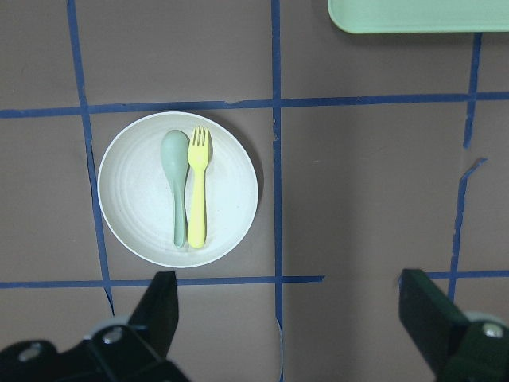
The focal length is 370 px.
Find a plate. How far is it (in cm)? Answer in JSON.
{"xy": [133, 189], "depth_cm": 48.2}
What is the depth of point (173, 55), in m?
0.45
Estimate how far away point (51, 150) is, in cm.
47.4
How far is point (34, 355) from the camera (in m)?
0.09
